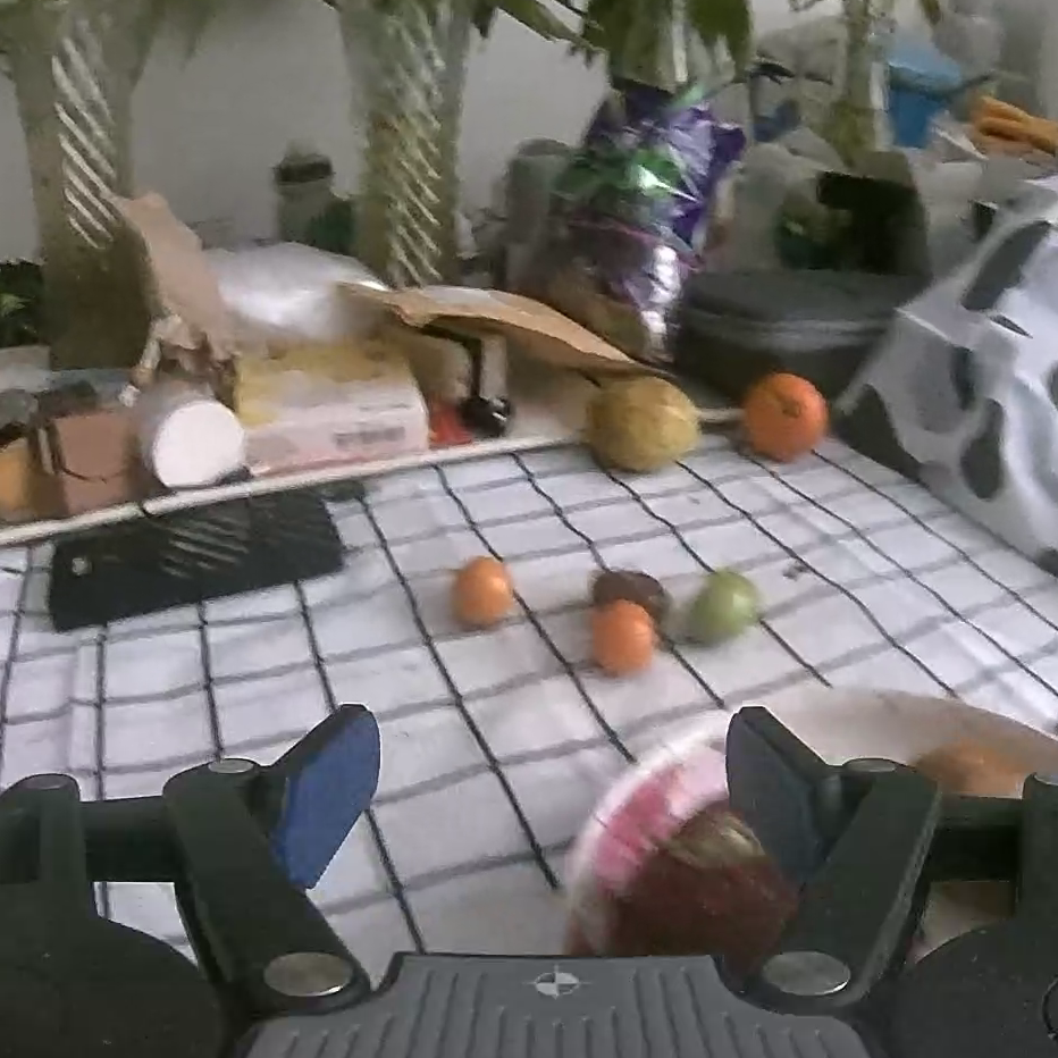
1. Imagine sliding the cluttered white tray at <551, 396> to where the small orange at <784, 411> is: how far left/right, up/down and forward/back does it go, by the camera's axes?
right by 5 inches, down by 1 inch, back by 3 inches
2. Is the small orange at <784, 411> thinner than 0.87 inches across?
nope
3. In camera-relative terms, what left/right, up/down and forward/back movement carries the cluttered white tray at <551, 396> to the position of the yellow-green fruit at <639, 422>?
right by 2 inches, down by 1 inch, back by 4 inches
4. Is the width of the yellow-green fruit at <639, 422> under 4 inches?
yep
